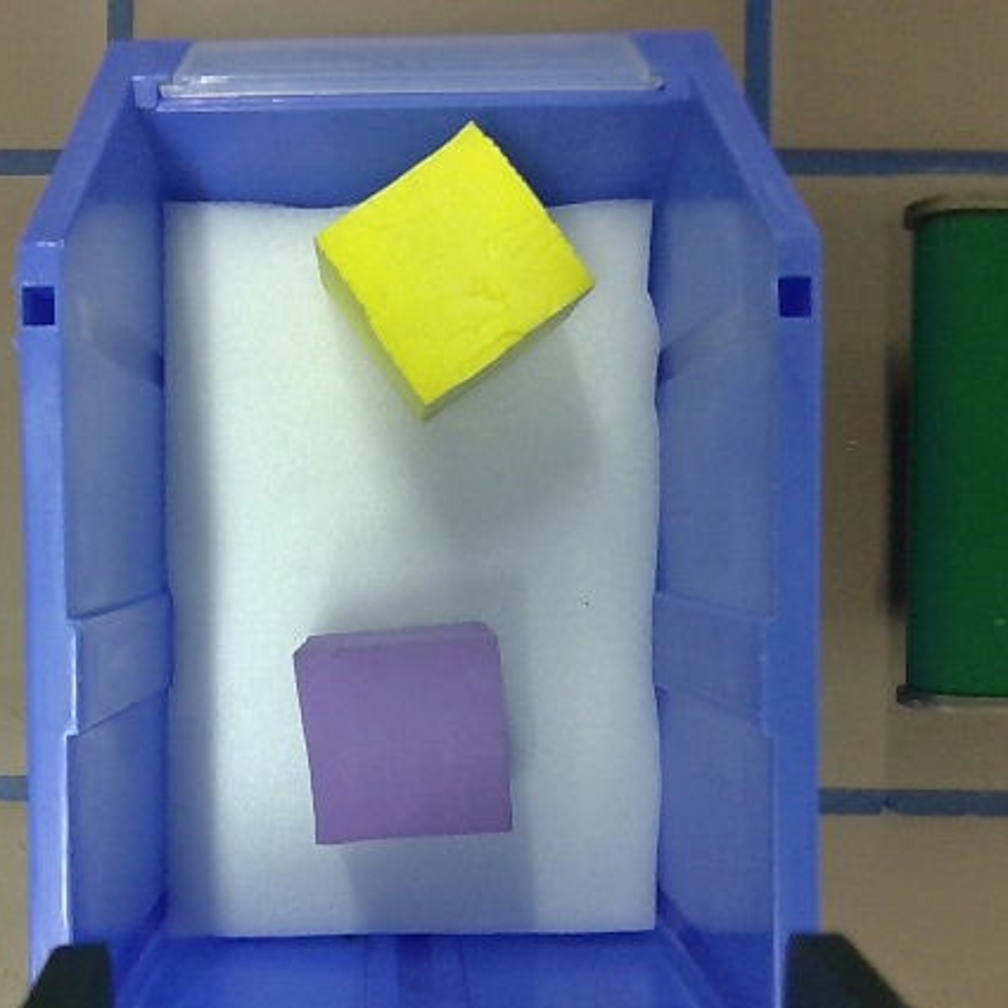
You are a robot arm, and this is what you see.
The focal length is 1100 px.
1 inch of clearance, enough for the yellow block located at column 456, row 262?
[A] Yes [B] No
B

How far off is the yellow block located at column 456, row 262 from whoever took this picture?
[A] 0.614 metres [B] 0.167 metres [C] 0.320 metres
C

